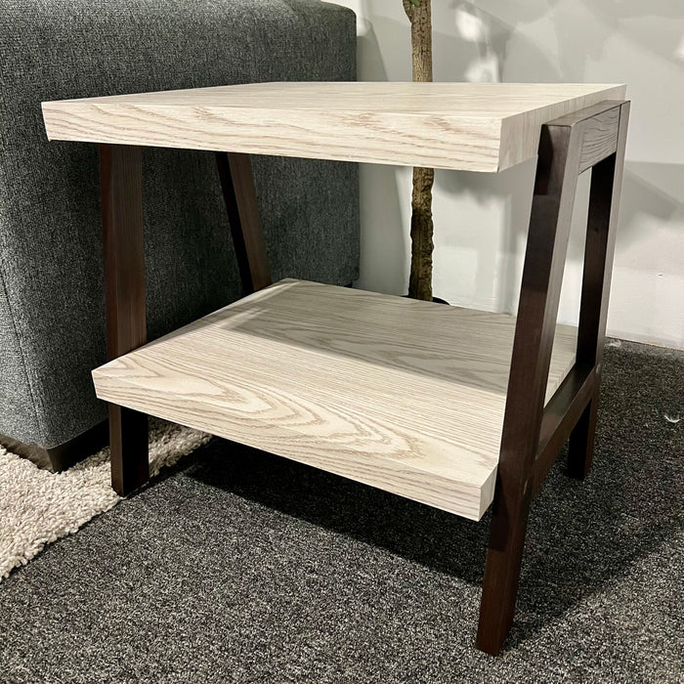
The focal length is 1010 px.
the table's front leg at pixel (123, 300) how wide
Roughly 4.6 cm.
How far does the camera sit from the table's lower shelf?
113.7 cm.
